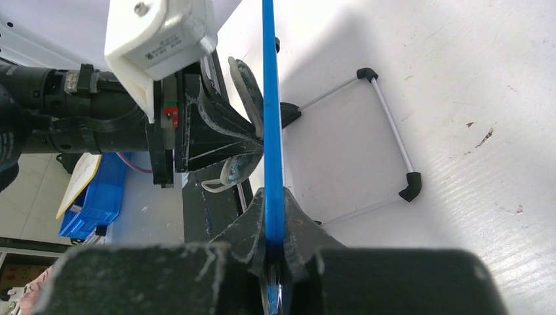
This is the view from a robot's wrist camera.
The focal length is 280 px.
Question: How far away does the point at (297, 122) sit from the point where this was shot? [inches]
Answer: 14.3 in.

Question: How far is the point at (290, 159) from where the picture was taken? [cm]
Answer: 34.7 cm.

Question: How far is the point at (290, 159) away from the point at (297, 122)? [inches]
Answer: 2.0 in.

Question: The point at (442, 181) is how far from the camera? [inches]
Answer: 8.6 in.

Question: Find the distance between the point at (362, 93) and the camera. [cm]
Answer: 30.6 cm.

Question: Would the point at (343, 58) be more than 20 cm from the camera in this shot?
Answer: Yes.

